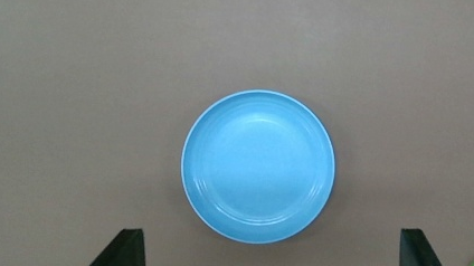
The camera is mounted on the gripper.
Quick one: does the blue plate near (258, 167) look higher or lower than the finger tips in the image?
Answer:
higher
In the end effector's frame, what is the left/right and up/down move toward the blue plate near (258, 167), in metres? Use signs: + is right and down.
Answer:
-0.046, 0.097
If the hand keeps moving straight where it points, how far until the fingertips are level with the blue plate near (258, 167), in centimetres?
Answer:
40.4
